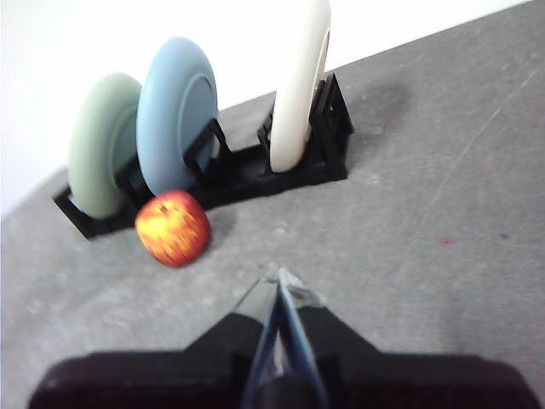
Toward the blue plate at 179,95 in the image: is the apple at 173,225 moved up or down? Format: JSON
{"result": "up"}
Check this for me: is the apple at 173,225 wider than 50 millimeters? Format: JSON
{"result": true}
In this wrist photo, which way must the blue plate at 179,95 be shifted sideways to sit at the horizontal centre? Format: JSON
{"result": "right"}
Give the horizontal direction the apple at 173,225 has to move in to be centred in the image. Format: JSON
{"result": "right"}
